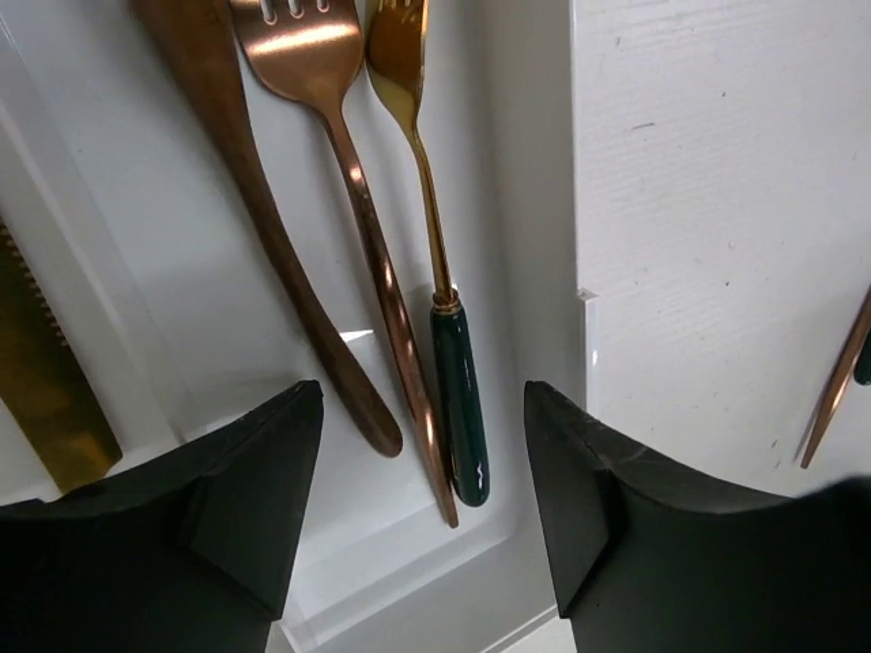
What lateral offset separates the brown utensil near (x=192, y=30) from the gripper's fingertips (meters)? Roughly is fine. left 0.04
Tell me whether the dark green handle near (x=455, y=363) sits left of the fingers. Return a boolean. False
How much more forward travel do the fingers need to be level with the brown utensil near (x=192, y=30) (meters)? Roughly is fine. 0.03
